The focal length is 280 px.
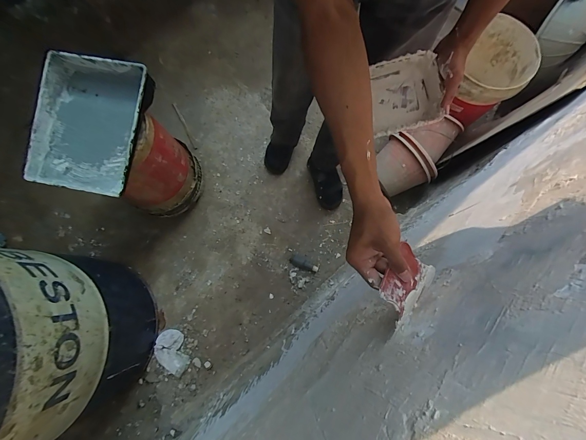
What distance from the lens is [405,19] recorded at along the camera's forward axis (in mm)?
528

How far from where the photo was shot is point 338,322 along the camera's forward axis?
638 millimetres

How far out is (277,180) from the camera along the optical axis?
1313 mm

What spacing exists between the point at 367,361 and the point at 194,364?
986mm

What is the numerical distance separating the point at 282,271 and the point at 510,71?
1247mm

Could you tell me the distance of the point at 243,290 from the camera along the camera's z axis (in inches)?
47.35

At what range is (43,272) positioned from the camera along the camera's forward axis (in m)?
0.751

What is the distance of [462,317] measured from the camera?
308mm

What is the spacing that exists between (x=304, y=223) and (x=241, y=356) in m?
0.598

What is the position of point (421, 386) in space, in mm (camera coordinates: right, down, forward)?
(120, 155, 265)

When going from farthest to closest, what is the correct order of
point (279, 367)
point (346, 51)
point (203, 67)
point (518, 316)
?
point (203, 67) > point (279, 367) > point (346, 51) > point (518, 316)

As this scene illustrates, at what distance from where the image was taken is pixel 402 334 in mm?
375

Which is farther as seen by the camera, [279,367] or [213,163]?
[213,163]

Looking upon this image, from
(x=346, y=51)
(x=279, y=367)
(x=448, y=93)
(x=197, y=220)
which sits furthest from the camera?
(x=197, y=220)

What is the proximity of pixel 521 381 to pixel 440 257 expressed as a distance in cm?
32.9

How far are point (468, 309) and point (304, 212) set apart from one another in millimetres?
981

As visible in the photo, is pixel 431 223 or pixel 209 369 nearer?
pixel 431 223

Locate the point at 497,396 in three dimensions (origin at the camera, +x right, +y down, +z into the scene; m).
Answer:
(0.143, 0.123, 0.199)

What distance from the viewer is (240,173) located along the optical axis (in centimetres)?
132.2

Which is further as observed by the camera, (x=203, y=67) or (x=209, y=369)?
(x=203, y=67)

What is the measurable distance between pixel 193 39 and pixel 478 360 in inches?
71.08

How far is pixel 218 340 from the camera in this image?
1154 millimetres

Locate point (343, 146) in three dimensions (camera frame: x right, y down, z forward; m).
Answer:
(0.065, -0.094, 0.365)
